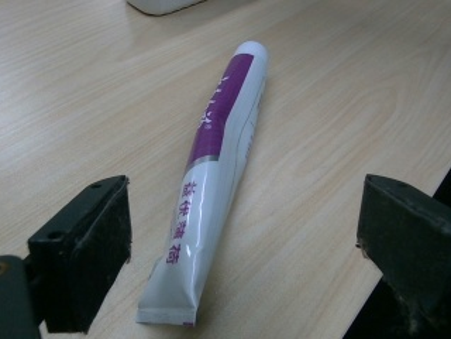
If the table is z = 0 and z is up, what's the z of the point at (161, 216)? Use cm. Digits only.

0.0

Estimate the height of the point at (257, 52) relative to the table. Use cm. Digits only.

3.0

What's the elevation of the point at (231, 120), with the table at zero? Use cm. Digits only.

2.5

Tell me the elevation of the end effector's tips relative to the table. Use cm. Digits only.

5.3

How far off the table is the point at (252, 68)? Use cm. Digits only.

2.8

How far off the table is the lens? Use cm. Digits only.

14.4

